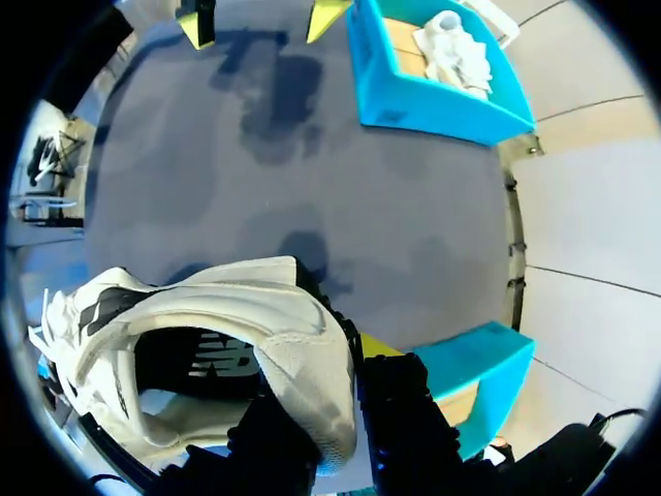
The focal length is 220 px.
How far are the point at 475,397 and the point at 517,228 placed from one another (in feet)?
5.08

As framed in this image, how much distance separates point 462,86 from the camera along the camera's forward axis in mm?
289

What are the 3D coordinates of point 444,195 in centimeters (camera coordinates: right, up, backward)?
(17.8, 10.4, -35.0)

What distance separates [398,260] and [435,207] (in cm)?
11.6

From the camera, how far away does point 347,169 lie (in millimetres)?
314

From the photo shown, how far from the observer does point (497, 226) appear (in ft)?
1.26

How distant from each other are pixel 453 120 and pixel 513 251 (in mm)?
1628

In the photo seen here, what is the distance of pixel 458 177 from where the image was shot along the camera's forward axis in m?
0.35

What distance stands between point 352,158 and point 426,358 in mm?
360

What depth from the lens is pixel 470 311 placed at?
392 mm

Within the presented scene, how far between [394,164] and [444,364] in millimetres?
345

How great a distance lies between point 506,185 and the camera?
50.95 inches

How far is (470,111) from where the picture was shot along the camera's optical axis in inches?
8.93

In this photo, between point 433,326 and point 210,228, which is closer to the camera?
point 210,228

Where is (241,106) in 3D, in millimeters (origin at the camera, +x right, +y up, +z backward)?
(-170, 242, -267)

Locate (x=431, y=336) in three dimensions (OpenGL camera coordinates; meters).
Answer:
(0.167, -0.159, -0.378)

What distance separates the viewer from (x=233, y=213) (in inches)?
11.36

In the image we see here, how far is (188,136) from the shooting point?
0.26 m

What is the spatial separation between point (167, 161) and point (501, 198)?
0.66 meters

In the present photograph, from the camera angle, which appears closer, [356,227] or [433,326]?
[356,227]

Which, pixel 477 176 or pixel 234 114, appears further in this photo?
pixel 477 176
